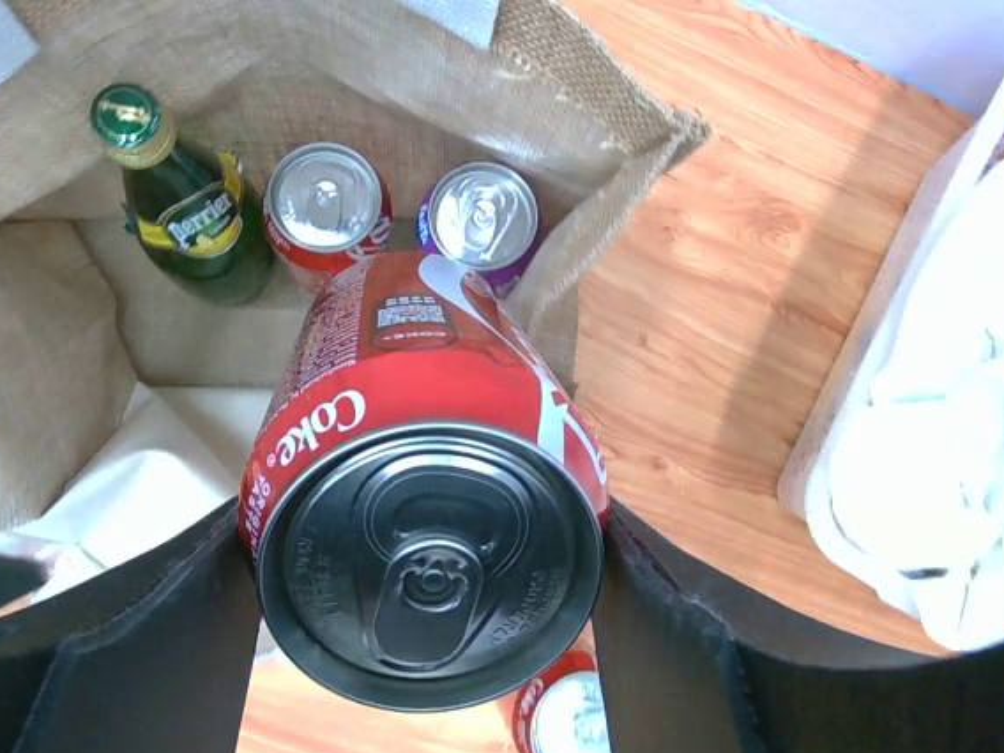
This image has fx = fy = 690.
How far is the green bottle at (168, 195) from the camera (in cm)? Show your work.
Physical size ≈ 5.8 cm
Opposite edges: (126, 215), (240, 164)
Size in pixels = √((240 − 126)² + (215 − 164)²) = 125 px
Depth = focal length × physical size / size in pixels = 690 × 5.8 / 125 = 32.0 cm
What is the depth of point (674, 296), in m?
0.47
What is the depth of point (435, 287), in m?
0.16
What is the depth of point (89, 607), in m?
0.09
